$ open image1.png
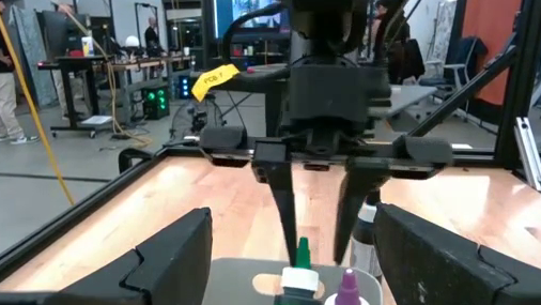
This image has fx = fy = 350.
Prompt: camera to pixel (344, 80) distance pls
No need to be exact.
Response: I'd say 0.21 metres.

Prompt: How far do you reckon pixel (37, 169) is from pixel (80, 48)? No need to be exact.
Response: Around 1.42 metres, point to point.

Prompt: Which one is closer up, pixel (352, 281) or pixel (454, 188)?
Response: Pretty sure it's pixel (352, 281).

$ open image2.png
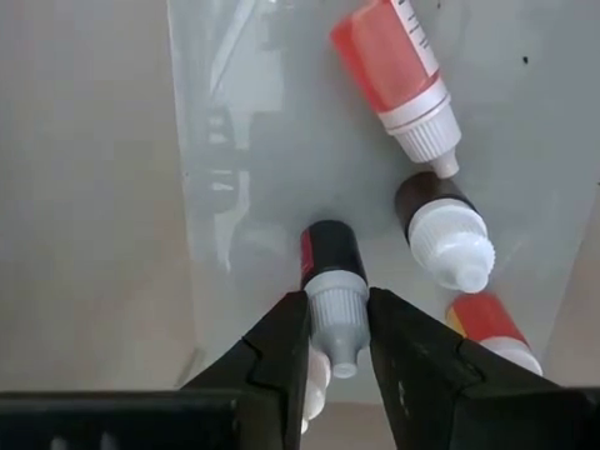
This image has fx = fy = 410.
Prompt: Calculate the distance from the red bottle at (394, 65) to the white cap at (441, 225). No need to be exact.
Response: Just about 0.04 metres.

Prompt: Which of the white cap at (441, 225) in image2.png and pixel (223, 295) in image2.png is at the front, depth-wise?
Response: That's the white cap at (441, 225) in image2.png.

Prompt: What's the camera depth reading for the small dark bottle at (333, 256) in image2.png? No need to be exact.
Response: It's 0.11 metres away.

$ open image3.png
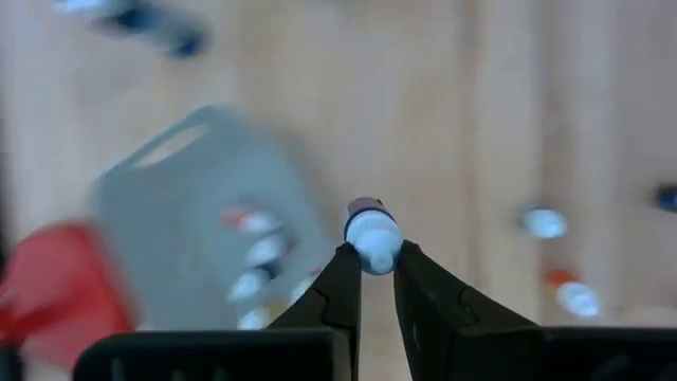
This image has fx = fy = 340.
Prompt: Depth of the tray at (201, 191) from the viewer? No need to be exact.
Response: About 0.30 metres from the camera.

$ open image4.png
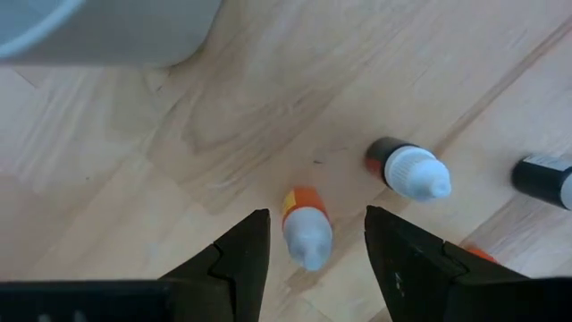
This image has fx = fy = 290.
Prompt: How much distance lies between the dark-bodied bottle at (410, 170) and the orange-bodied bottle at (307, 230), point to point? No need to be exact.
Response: 0.04 metres

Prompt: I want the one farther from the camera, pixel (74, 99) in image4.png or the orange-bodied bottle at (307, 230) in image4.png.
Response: Pixel (74, 99) in image4.png, by depth.

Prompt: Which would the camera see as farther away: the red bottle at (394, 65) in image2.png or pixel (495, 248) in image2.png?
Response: The farther one is pixel (495, 248) in image2.png.

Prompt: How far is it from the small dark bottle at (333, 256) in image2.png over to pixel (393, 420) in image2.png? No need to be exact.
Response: Straight line: 0.04 metres.

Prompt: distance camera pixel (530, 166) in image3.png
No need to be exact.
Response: 0.24 metres, roughly.

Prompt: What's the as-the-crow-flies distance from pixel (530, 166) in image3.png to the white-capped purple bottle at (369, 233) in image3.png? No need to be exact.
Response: That's roughly 0.18 metres.

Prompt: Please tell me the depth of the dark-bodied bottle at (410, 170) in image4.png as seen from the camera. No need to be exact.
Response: Roughly 0.09 metres.

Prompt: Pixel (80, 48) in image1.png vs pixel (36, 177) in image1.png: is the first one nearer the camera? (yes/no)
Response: No

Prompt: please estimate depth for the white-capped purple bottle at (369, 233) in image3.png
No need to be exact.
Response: The depth is 0.10 metres.

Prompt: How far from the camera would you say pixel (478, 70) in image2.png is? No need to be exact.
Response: Depth: 0.11 metres.

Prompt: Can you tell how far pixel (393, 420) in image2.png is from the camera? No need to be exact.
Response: 0.09 metres or so.

